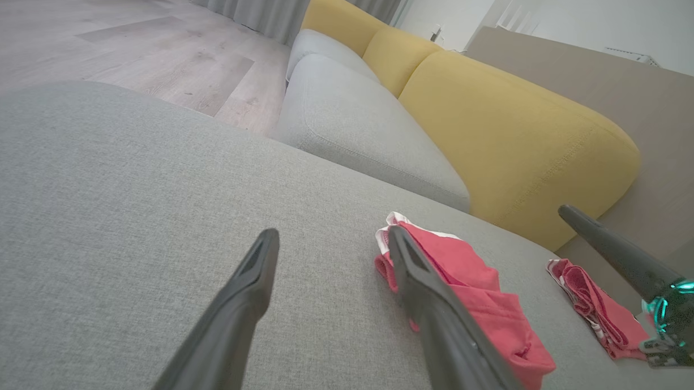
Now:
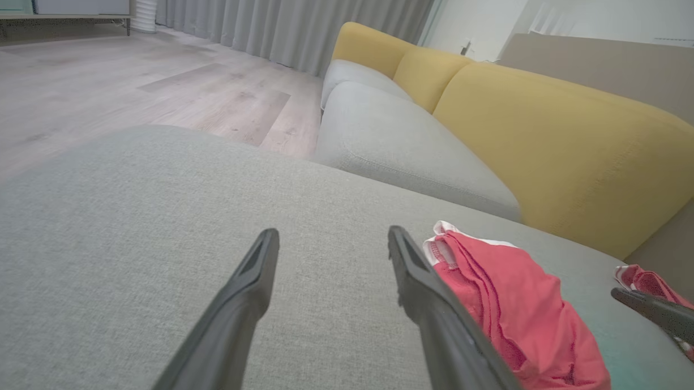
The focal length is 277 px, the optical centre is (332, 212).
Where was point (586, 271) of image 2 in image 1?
[522, 263]
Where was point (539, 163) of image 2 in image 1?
[491, 157]
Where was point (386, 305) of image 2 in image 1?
[332, 296]
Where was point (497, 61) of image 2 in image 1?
[464, 52]
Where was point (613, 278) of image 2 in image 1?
[545, 270]
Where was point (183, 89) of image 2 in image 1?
[131, 41]
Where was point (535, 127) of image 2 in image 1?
[492, 121]
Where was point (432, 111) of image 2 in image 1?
[397, 95]
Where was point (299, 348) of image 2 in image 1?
hidden
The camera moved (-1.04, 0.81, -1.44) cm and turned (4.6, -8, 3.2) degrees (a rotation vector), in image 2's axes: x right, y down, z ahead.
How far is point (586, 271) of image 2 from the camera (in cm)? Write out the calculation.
Same point in image 1: (522, 263)
Lens distortion: too large to triangulate
Estimated depth ≈ 42.4 cm
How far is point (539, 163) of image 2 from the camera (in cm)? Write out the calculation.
Same point in image 1: (491, 157)
Lens distortion: small
Without the rotation = (491, 157) rotated by (-4.6, 8, -3.2) degrees = (541, 165)
Disparity in x = 541 - 539 = 2 px, too small to triangulate
Estimated depth ≈ 80.2 cm
